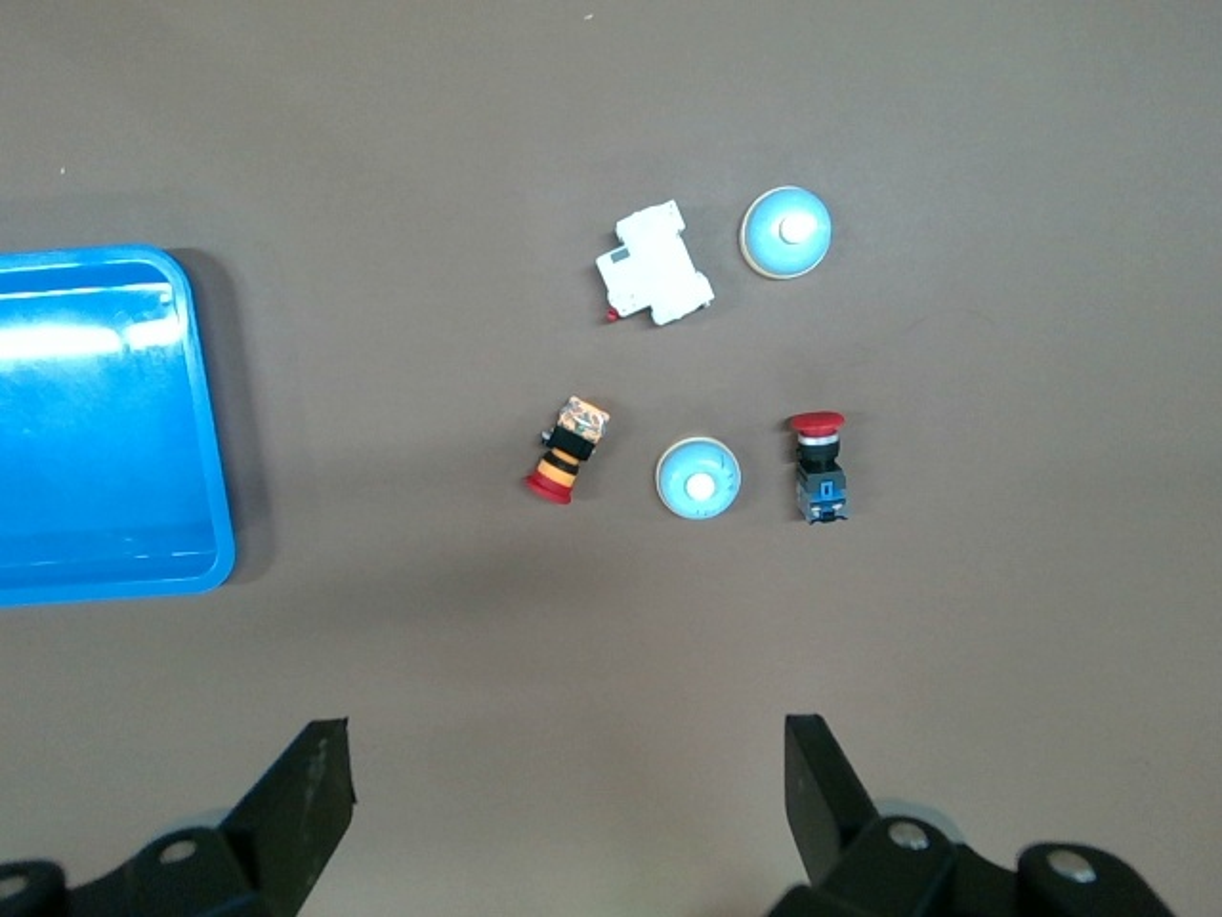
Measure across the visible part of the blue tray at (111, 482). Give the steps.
Real size ≈ 26.3 cm
Opposite edges: (96, 250), (118, 597)
Size in pixels = √((118 − 96)² + (597 − 250)²) = 348 px
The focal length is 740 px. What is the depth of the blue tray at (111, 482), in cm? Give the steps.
Depth = focal length × real size / size in pixels = 740 × 26.3 / 348 = 55.9 cm
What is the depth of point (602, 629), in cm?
60.0
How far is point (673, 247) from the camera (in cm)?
51.1
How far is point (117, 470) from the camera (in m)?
0.584
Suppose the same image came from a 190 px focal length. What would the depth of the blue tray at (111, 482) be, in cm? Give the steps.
Depth = focal length × real size / size in pixels = 190 × 26.3 / 348 = 14.4 cm
